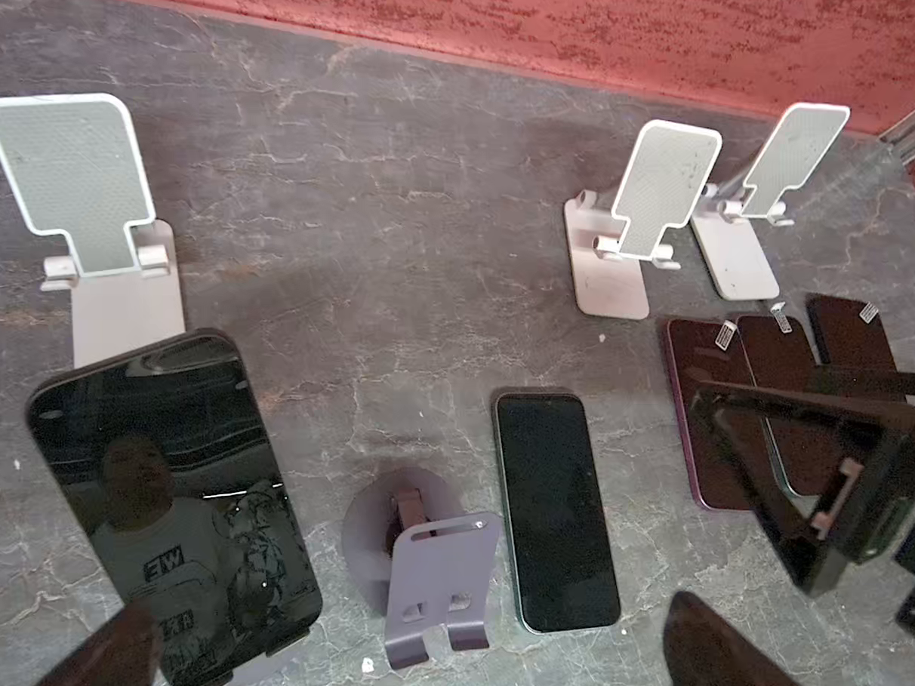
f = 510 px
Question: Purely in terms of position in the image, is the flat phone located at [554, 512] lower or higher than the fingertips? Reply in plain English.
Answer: The flat phone located at [554, 512] is higher in the image.

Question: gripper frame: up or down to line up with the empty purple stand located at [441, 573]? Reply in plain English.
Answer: In the gripper's own frame, the vertical direction toward the empty purple stand located at [441, 573] is down.

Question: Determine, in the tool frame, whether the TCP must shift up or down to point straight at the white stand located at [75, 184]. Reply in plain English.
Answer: To aim directly at the white stand located at [75, 184], the end effector must shift, in its own frame, up.

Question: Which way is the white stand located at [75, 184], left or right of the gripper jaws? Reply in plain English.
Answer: The lateral correction needed for the white stand located at [75, 184] is to the left.

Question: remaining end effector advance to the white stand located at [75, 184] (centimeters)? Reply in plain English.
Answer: Only counting the approach direction, the white stand located at [75, 184] is forward of the fingertip plane by 22.1 cm.

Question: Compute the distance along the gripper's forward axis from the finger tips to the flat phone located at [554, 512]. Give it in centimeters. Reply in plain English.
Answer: To be level with the flat phone located at [554, 512], the gripper must still advance 19.5 cm.

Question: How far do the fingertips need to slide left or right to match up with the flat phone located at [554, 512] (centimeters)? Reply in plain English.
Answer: The lateral move that lines the hand up with the flat phone located at [554, 512] is 9.8 cm to the right.

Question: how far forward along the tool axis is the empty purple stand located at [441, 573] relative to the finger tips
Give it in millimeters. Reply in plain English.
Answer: The gripper's remaining advance to be level with the empty purple stand located at [441, 573] is 123 mm.

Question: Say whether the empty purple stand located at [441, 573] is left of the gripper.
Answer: No.

